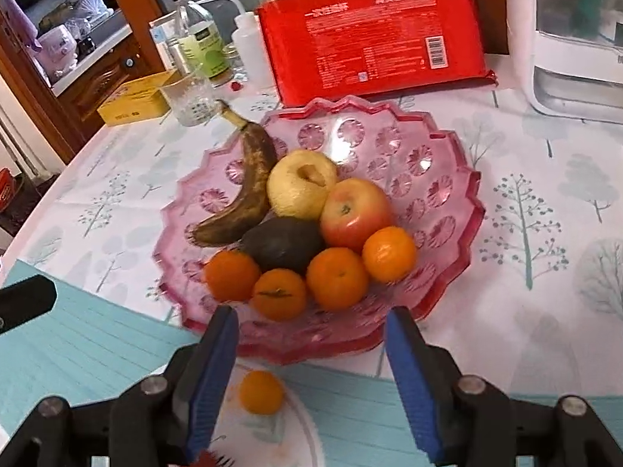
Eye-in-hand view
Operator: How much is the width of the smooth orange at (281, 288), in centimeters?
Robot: About 3.9 centimeters
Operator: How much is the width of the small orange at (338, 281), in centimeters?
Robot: About 4.3 centimeters
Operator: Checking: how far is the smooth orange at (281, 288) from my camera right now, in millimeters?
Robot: About 256 millimeters
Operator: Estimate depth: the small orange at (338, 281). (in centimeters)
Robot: About 25.8 centimeters
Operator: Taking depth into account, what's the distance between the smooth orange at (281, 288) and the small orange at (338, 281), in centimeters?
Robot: About 4.1 centimeters
